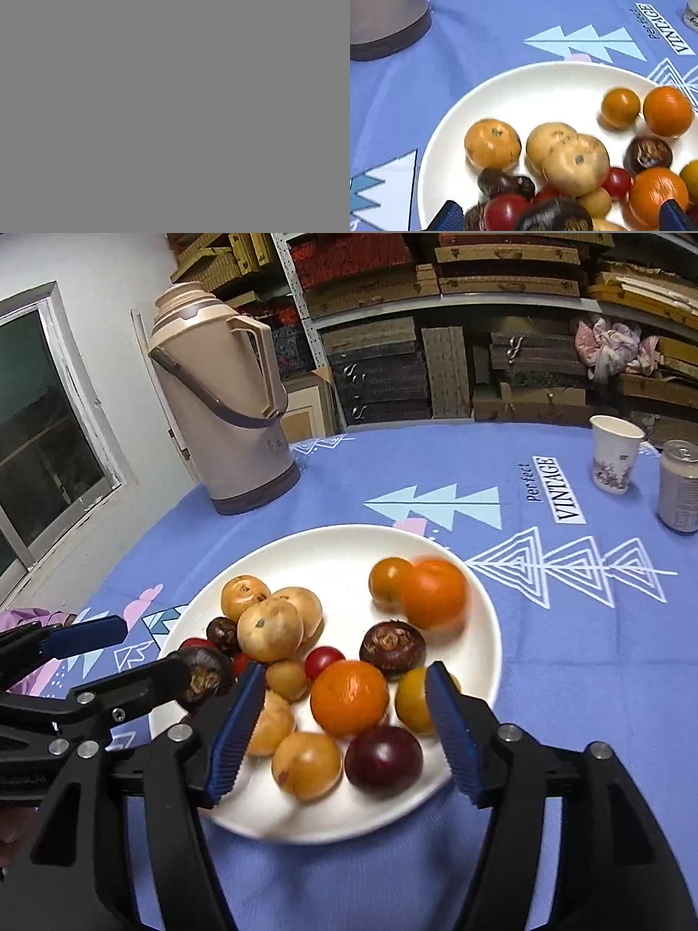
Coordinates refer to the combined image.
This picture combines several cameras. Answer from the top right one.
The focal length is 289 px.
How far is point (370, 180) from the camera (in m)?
0.22
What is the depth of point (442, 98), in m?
0.30
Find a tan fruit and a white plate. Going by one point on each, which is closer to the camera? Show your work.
Tan fruit: pixel (576, 165), depth ≈ 18.3 cm
White plate: pixel (486, 108), depth ≈ 25.7 cm
Compare the depths: 18.3 < 25.7
Closer: tan fruit
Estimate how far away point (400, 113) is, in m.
0.28
